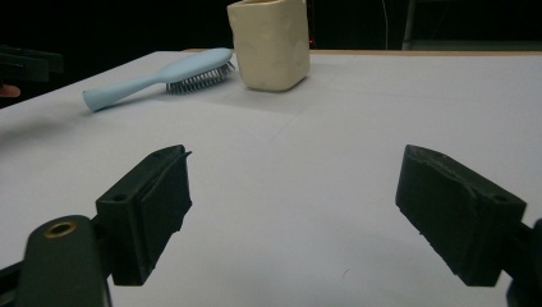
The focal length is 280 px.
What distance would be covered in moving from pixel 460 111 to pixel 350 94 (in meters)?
0.11

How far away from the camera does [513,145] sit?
0.21 metres

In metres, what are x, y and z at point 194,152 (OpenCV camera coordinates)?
(-0.073, -0.002, 0.271)

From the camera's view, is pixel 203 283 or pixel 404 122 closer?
pixel 203 283

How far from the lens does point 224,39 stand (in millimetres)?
1595

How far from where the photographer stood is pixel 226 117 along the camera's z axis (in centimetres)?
32.8

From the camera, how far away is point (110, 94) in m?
0.39

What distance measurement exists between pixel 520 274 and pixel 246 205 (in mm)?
156

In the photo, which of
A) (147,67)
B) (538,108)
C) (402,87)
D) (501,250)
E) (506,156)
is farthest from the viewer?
(147,67)

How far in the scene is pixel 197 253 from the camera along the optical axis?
0.17m

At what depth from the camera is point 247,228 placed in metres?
0.18

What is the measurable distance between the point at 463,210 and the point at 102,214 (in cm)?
9.1

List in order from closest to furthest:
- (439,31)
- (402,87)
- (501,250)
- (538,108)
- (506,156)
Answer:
(501,250) < (506,156) < (538,108) < (402,87) < (439,31)

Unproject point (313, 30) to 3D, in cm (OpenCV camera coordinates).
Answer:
(26.4, -74.4, 165.4)

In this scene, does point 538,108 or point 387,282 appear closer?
point 387,282

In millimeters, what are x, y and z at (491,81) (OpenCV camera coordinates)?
(249, -82, 309)

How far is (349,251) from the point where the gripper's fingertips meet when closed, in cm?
7.5

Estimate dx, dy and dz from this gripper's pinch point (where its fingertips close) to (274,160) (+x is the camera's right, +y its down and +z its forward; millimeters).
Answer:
(-5, -3, 129)

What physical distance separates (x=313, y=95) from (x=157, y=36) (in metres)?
1.42

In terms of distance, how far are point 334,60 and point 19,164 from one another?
1.437 feet

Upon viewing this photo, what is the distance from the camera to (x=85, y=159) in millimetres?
292

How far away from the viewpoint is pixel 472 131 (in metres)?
0.24

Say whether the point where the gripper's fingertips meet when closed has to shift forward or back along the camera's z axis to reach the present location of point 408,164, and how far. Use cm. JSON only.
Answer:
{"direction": "back", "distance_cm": 1.7}

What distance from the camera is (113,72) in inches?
22.97

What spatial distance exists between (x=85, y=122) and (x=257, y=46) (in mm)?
257

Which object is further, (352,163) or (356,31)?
(356,31)

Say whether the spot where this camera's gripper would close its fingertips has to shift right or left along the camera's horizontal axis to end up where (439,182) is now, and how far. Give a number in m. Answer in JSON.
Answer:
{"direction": "right", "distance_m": 0.041}
